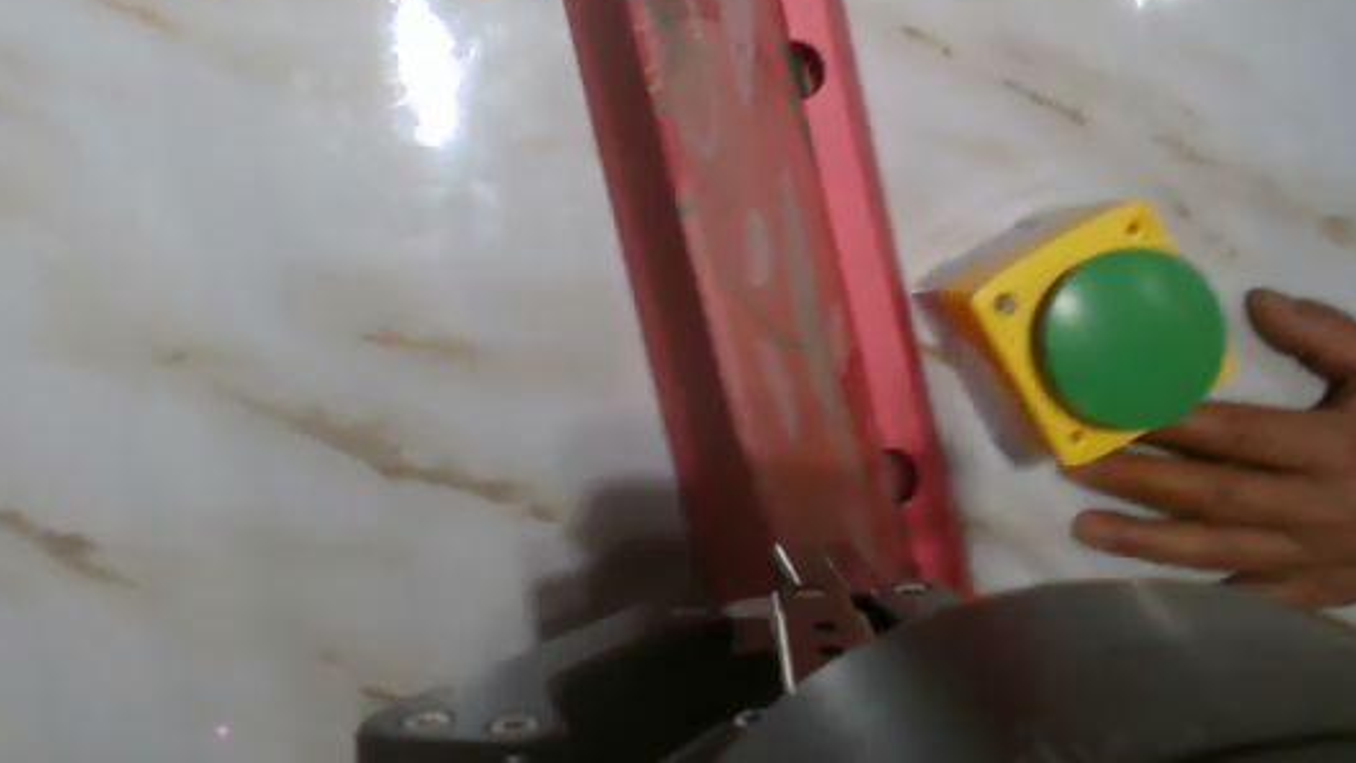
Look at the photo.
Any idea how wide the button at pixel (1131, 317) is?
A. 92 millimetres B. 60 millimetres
B. 60 millimetres
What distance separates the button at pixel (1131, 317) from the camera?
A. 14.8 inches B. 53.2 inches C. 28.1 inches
A. 14.8 inches
